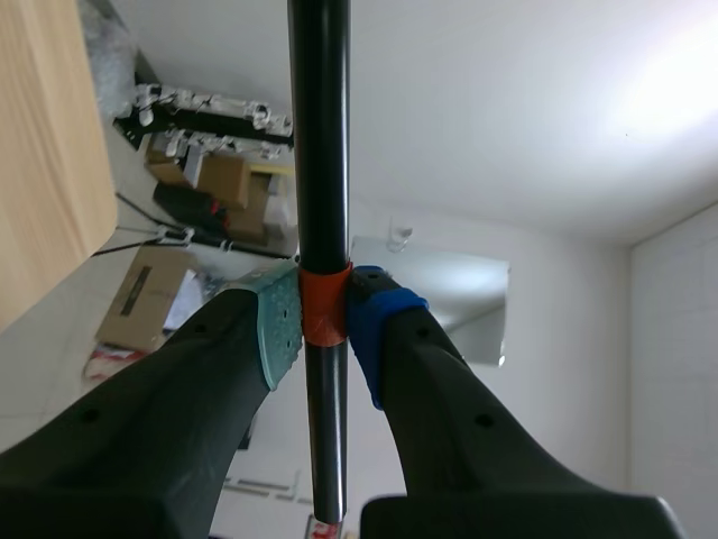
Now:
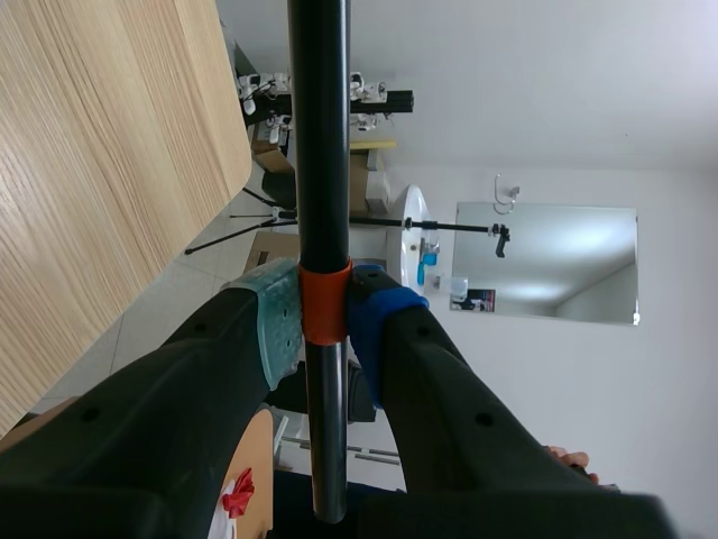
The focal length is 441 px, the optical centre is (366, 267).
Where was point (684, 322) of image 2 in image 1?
[540, 365]
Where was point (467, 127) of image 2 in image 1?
[368, 167]
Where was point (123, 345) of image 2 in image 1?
out of view
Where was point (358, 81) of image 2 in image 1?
[264, 112]
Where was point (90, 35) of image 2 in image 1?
out of view
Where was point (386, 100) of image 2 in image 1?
[290, 134]
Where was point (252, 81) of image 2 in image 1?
[153, 91]
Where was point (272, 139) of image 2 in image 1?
[168, 152]
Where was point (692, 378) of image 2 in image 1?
[542, 416]
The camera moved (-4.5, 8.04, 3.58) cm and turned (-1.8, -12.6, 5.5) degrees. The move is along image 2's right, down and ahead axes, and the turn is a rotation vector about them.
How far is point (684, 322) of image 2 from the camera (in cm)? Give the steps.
Match in image 1: (540, 365)
Lens distortion: small
Without the rotation = (540, 365) rotated by (1.8, 12.6, -5.5) degrees = (673, 338)
Parallax in y = 338 − 322 = 16 px
Pixels from centre = 338 − 267 = 71 px
Depth = (focal length × move down − pixels from centre × move ahead) ÷ parallax = (441 × 8.04 − 71 × 3.58) ÷ 16 = (3545.64 − 254.18) ÷ 16 = 3291.46 ÷ 16 = 205.7 cm
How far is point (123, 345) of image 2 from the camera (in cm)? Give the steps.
Match in image 1: out of view, so can't triangulate
Estimated depth ≈ 133.8 cm
